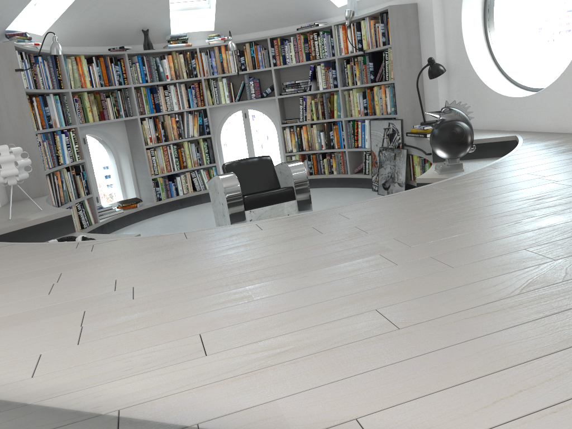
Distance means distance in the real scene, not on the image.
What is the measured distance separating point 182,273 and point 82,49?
4953 mm

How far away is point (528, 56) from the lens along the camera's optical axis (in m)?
21.1

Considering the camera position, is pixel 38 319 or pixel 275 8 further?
pixel 275 8

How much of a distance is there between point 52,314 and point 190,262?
544mm

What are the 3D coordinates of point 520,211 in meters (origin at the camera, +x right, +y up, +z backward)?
(0.98, -0.05, -2.06)

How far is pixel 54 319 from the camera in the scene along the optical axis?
1608 millimetres

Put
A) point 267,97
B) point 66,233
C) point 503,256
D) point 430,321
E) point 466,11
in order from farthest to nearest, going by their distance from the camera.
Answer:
point 267,97, point 466,11, point 66,233, point 503,256, point 430,321

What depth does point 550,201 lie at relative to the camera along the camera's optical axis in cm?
215

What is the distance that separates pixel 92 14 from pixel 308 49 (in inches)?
102

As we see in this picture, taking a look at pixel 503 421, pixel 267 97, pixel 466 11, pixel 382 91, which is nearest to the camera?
pixel 503 421

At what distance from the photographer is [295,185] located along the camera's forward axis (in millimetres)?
4649

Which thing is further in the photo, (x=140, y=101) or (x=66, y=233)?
(x=140, y=101)

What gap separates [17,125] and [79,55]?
4.79 ft

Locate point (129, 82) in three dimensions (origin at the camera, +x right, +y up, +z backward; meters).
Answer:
(-1.91, 1.42, -6.05)

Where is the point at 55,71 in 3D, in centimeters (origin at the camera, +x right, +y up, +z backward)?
(-242, 134, -519)

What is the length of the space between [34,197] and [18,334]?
11.0 feet

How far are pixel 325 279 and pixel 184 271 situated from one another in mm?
588

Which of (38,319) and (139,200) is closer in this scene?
(38,319)

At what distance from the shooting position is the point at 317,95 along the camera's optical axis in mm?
6447

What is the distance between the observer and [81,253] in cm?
238

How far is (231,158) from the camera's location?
31529 mm

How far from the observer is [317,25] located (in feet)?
20.2

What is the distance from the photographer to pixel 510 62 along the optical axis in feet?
69.7
